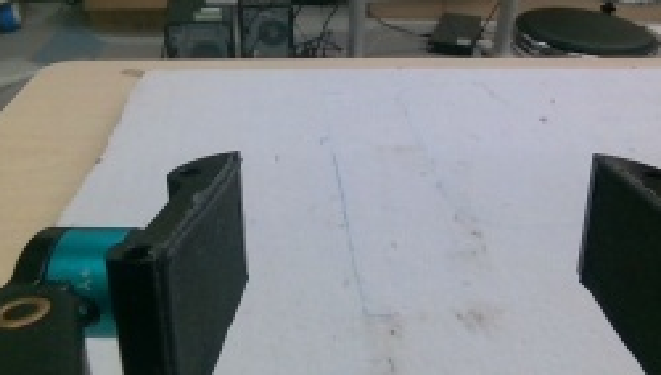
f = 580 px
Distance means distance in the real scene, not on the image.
- pixel <551, 17> ↔ pixel <88, 101> distance: 121.2 centimetres
- depth of pixel <88, 101>: 43.5 centimetres
- direct distance pixel <453, 170>–pixel <189, 318>: 26.1 centimetres
- Distance (pixel <585, 186>, pixel <19, 278>): 29.4 centimetres
- camera range to pixel <551, 199>: 29.9 centimetres
